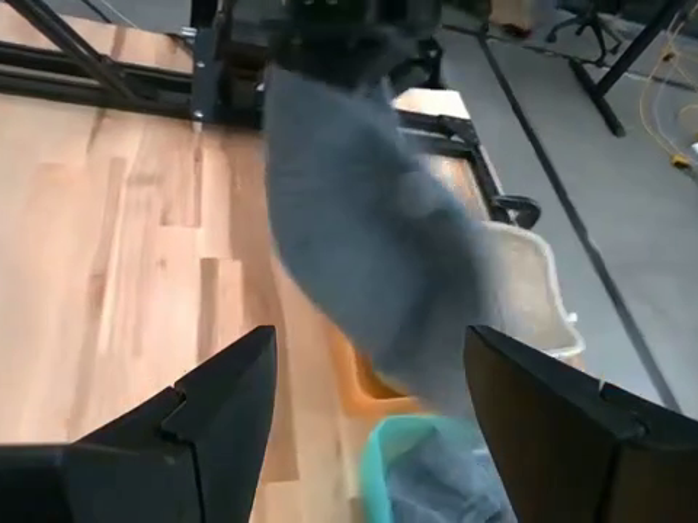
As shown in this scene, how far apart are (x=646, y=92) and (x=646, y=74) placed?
33.4cm

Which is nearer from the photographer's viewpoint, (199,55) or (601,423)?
(601,423)

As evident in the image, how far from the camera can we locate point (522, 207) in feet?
2.31

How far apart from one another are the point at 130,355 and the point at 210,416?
0.41 meters

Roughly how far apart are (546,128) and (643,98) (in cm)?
135.6

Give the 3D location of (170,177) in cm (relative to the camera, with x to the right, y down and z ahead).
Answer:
(-21.7, -10.2, 56.8)

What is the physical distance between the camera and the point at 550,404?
0.243ft

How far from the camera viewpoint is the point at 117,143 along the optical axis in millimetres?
574

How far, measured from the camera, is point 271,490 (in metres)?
0.39

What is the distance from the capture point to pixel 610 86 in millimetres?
3359

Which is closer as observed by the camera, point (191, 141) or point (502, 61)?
point (191, 141)

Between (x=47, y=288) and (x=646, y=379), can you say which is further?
(x=646, y=379)

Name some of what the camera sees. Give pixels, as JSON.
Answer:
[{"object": "hat", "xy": [368, 249]}]

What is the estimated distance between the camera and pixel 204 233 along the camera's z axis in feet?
1.76

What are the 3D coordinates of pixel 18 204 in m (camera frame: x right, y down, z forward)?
(-0.345, -0.060, 0.480)

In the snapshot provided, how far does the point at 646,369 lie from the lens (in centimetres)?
207.2

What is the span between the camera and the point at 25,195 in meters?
0.49

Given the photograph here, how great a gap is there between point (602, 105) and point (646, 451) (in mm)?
3865
